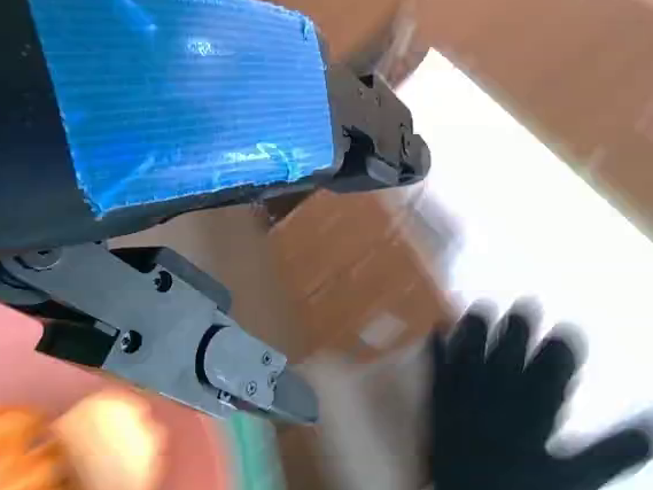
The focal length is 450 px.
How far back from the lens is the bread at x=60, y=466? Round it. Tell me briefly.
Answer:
Its depth is about 11 inches.
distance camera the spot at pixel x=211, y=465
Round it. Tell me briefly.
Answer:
Approximately 12 inches.
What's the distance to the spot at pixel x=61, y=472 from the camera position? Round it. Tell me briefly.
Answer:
It's 10 inches away.
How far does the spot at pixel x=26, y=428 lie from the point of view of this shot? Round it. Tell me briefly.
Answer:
I'd estimate 10 inches.
